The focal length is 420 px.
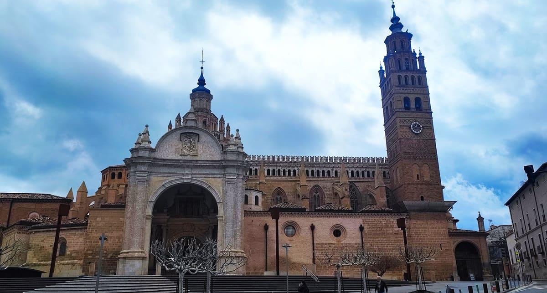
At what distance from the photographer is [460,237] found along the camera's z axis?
4391cm

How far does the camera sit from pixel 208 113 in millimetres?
63125

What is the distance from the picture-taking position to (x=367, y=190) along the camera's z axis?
63.0m

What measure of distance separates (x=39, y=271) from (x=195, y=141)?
1661 cm

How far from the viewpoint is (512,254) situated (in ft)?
206

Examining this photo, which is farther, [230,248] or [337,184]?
[337,184]

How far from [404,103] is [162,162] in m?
37.1

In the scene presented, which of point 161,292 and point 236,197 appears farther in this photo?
point 236,197

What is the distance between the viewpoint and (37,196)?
163ft

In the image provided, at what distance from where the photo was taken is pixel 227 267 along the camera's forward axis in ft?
103

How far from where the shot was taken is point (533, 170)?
41.3 m

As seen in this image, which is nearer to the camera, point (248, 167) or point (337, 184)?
point (248, 167)

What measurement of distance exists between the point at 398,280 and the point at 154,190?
72.5 feet

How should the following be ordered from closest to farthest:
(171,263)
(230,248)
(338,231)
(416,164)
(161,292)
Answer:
(171,263) → (161,292) → (230,248) → (338,231) → (416,164)

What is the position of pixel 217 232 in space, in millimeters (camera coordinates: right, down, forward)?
(-5294, 8058, 39844)

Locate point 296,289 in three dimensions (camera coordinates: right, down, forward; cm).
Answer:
(164, 999, 2966)

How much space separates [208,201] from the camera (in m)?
40.3

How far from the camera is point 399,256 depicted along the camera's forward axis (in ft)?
132

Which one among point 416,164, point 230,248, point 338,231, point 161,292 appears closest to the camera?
point 161,292

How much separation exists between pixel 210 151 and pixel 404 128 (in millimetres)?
31045

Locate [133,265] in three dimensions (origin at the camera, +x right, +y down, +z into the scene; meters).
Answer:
(-10.88, 9.30, 33.00)

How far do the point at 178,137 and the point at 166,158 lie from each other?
218cm

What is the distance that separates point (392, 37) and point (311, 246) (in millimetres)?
38053
